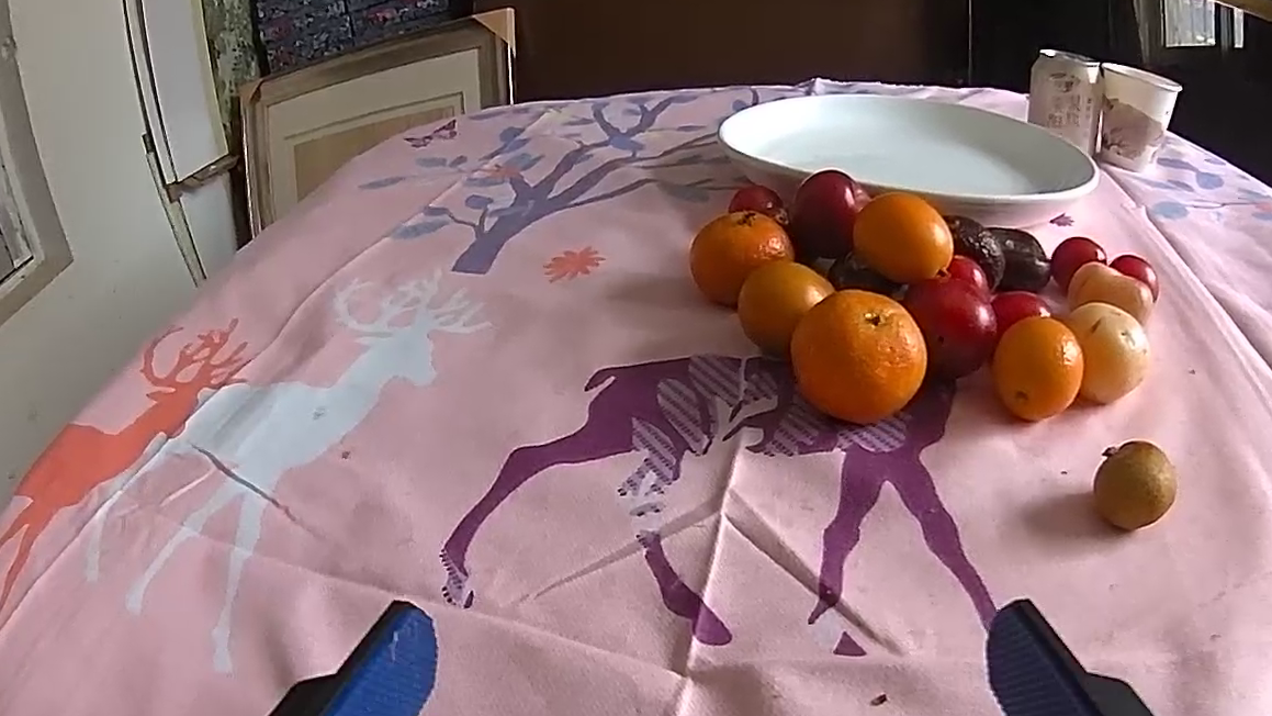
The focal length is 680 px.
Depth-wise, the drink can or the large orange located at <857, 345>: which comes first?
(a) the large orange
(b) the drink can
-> a
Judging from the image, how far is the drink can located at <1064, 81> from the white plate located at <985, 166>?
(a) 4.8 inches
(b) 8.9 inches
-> a
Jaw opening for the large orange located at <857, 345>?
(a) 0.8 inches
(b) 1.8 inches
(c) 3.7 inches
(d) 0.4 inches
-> b
